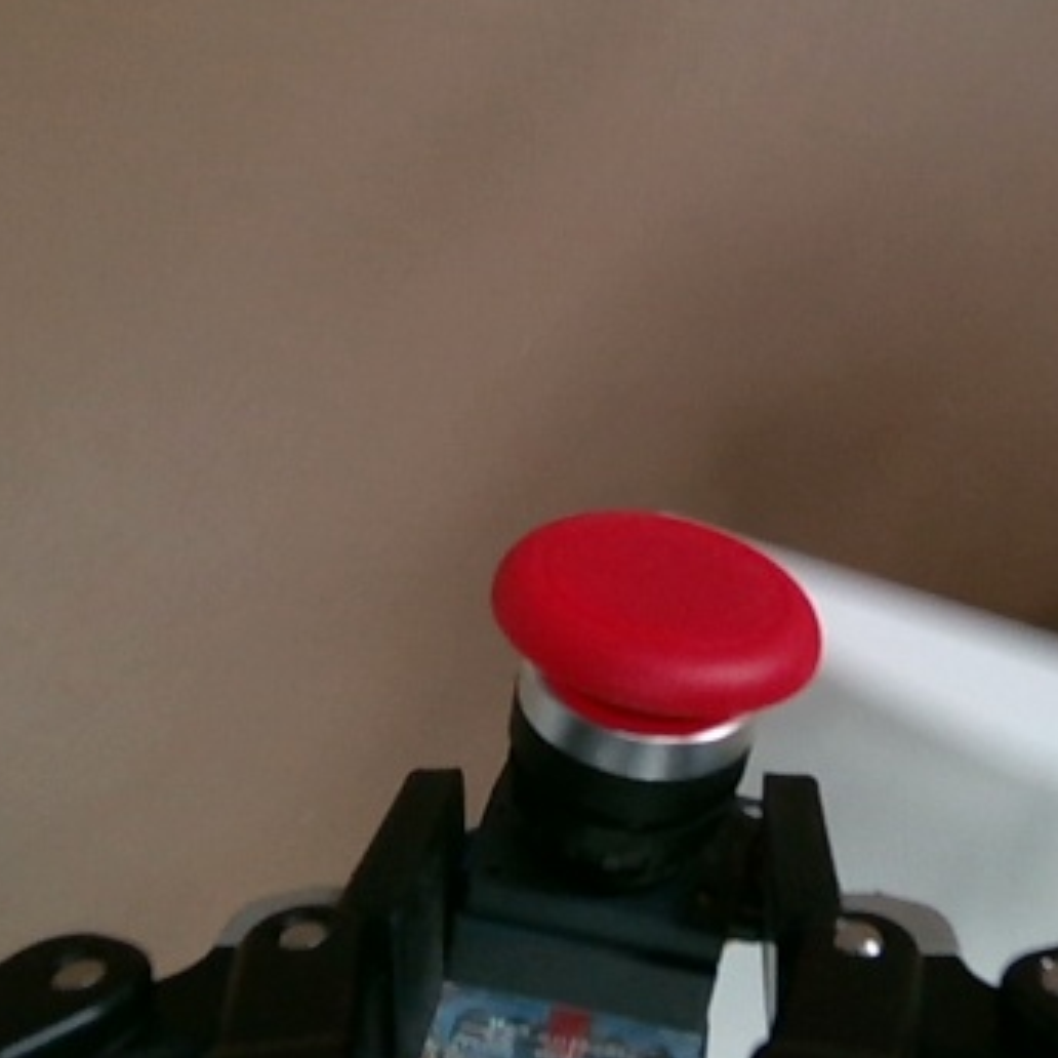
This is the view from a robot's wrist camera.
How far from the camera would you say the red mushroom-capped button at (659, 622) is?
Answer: It's roughly 0.137m from the lens.
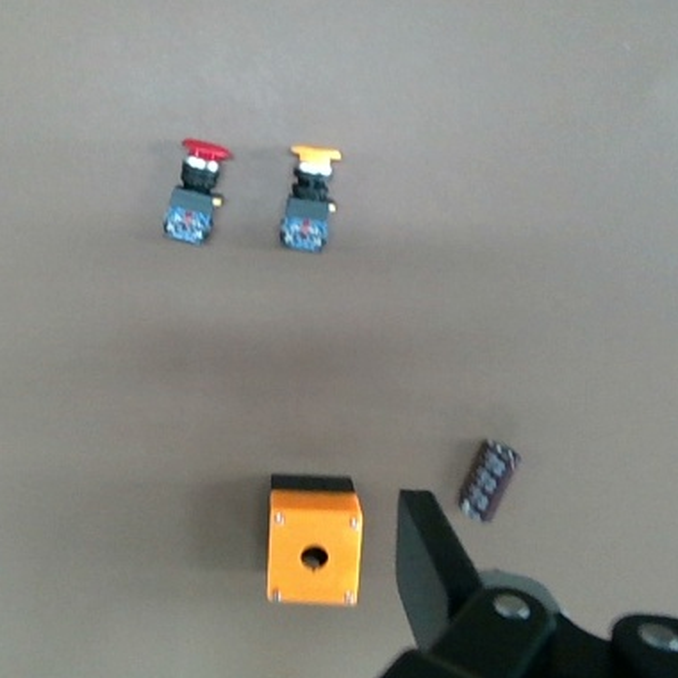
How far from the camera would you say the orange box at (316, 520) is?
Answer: It's roughly 0.539m from the lens.
